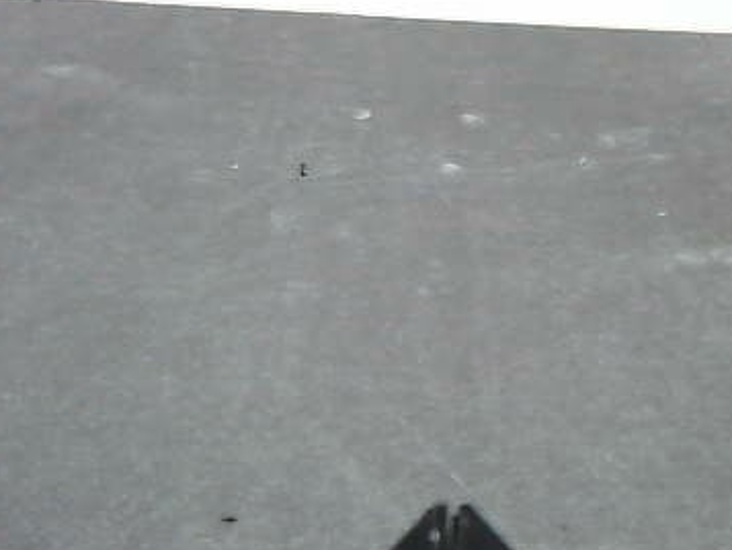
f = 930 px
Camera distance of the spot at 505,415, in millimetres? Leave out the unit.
315
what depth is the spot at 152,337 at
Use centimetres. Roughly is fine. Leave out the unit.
35
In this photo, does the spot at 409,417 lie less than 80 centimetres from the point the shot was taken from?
yep
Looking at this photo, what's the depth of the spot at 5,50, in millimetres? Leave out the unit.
617
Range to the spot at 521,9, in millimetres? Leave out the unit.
709
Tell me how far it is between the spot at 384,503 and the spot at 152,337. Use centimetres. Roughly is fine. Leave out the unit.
12
